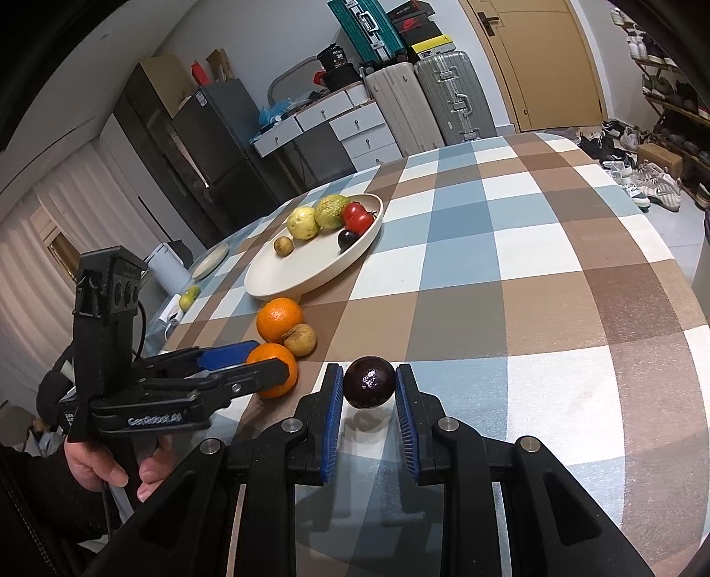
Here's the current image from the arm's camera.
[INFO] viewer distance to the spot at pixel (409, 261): 24.6 centimeters
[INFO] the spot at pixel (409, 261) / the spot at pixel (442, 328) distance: 8.8 centimeters
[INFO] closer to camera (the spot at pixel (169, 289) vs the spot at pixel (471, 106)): the spot at pixel (169, 289)
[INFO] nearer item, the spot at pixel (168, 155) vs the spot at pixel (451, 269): the spot at pixel (451, 269)
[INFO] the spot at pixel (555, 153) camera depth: 27.9 centimeters
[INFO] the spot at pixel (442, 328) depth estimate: 17.9 centimeters
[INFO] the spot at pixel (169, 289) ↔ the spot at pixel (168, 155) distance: 196.5 centimeters
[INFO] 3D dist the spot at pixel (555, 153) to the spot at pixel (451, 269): 28.9 centimeters
